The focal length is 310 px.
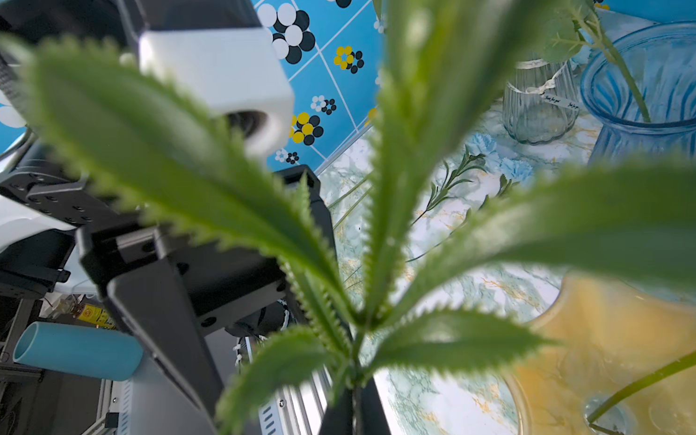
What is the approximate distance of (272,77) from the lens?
0.08 m

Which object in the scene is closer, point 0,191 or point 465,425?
point 0,191

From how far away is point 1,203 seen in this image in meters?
0.22

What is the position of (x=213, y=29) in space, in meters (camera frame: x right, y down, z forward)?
(-0.033, -0.043, 0.075)

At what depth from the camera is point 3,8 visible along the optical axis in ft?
0.38

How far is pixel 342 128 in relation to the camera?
2.499 feet

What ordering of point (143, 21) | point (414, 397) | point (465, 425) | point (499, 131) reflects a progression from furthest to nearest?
point (499, 131) → point (414, 397) → point (465, 425) → point (143, 21)

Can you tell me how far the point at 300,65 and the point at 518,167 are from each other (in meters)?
0.45

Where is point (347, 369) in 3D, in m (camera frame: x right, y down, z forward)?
(0.000, 0.041, 0.092)

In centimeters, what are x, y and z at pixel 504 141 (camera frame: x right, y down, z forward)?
(26.2, -12.1, 52.7)

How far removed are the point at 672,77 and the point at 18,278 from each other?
0.65m

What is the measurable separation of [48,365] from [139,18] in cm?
87.4

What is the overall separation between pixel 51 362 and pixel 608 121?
0.97m

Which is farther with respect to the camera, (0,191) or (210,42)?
(0,191)

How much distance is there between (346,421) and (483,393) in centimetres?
39.1

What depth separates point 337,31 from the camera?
0.62 m

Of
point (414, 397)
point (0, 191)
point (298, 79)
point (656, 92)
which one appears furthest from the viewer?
point (298, 79)

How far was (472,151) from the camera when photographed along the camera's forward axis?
1.792 feet

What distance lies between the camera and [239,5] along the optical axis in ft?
0.26

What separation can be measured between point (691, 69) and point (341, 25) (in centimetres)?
53.4

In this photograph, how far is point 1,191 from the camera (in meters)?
0.19

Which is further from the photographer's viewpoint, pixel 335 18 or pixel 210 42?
pixel 335 18

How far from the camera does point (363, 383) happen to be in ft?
0.26
